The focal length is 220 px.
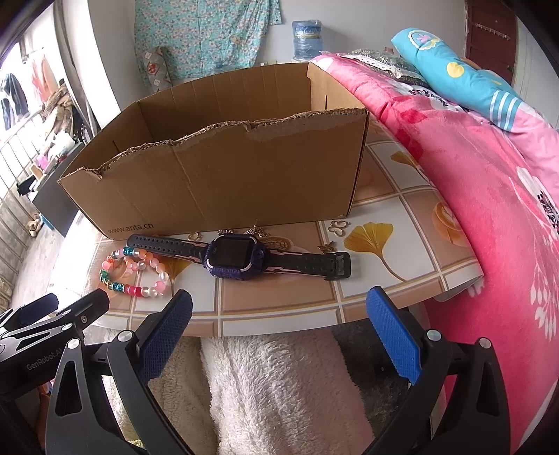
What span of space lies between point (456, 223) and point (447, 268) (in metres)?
0.064

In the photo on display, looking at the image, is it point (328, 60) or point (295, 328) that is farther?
point (328, 60)

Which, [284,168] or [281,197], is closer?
[284,168]

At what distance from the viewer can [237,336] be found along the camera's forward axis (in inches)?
6.03

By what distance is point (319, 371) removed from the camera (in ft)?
0.496

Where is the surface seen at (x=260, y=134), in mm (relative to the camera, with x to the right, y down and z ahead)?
(-12, -65, 133)

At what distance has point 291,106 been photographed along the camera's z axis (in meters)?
0.311

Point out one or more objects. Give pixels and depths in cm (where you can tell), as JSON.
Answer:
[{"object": "pink floral blanket", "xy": [507, 210]}, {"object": "purple watch", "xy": [238, 259], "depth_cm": 17.8}]

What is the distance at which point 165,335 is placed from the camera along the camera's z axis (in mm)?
75

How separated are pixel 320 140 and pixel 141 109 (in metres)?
0.340

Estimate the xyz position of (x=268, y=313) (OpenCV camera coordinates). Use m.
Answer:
(-0.007, 0.064, 0.162)

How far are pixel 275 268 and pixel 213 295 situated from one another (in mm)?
59

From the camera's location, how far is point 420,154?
252mm

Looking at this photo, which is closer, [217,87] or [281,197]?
[281,197]

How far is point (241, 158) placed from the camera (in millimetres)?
148

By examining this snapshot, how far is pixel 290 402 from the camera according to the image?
130mm

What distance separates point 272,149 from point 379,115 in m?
0.329

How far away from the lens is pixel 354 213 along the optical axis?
0.688 ft
